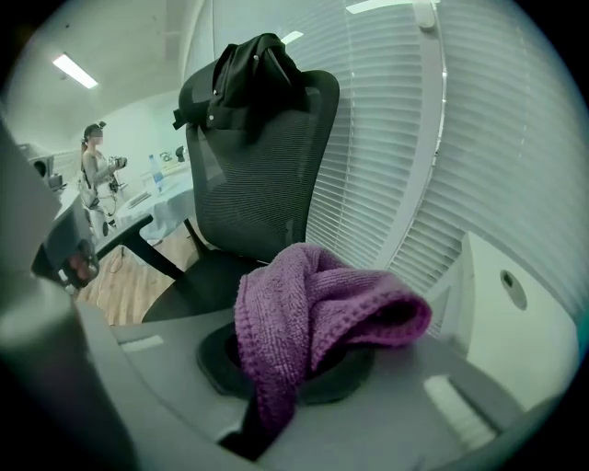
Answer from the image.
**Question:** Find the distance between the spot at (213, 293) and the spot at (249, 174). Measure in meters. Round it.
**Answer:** 0.40 m.

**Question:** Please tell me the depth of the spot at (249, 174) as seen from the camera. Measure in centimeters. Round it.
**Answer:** 34 cm.

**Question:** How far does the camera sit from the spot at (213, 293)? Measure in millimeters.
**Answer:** 406 mm.

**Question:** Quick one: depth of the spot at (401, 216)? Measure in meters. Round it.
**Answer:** 0.25 m.

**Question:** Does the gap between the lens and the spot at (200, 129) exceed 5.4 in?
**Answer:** Yes.

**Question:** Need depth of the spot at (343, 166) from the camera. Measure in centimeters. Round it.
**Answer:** 33 cm.

